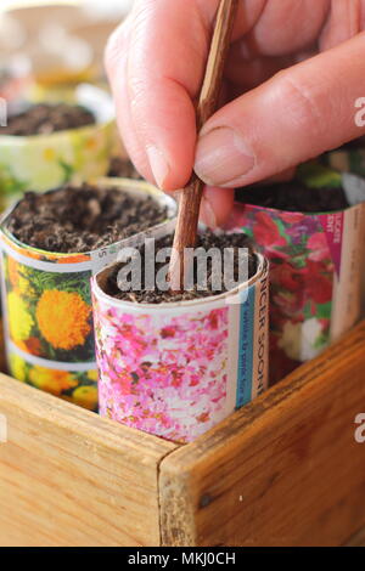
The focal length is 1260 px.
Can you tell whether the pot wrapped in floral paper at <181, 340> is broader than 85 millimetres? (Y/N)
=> N
